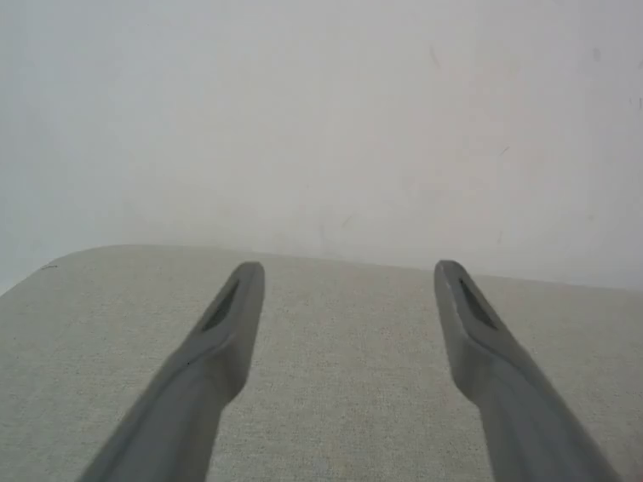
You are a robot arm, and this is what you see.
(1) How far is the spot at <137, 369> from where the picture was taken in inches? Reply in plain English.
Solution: Its depth is about 12.2 inches.
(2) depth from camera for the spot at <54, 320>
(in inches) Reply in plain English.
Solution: 14.6 inches from the camera.
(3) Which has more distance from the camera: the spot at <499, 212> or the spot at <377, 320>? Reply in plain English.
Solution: The spot at <499, 212> sits farther back.
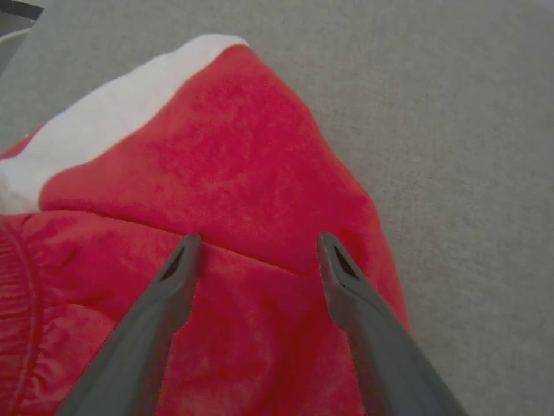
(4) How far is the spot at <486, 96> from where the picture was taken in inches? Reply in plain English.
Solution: Its depth is about 6.9 inches.
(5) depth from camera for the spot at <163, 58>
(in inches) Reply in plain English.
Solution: 5.6 inches from the camera.
